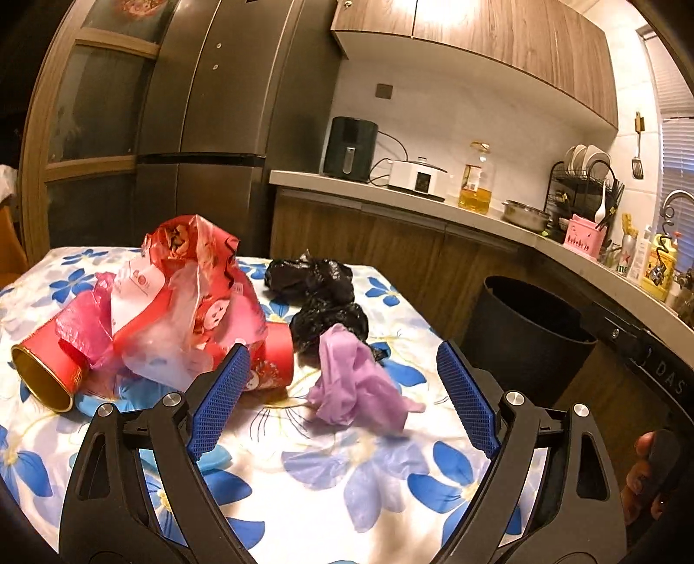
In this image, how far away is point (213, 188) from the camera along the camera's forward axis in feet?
2.63

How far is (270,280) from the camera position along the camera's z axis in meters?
0.33

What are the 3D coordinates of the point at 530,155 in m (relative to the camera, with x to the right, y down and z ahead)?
(1.040, -0.674, 1.091)

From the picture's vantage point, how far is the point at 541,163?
108.6 cm

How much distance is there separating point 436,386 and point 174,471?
25.2 centimetres

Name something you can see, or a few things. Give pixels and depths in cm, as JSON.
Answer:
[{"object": "crumpled purple glove", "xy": [356, 386], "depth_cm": 16.7}, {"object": "flower-print tablecloth", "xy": [330, 473], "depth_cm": 14.0}, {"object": "bin", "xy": [529, 330], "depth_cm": 25.3}, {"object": "crumpled red plastic bag", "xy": [191, 278], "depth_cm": 13.1}]

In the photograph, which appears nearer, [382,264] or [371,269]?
[371,269]

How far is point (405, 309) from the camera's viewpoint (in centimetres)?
41.7

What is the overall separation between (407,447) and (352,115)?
4.802ft

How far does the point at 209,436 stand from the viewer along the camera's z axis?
6.7cm

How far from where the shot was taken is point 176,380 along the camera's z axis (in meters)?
0.12

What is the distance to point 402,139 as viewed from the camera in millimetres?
1230

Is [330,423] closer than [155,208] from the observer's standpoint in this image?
Yes

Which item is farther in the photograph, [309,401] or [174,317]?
[309,401]

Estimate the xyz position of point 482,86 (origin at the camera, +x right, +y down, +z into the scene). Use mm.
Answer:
(755, -1037, 1013)

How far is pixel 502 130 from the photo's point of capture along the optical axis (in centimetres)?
108.9

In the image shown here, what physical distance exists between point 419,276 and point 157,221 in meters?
1.08

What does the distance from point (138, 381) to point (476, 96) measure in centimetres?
164.4
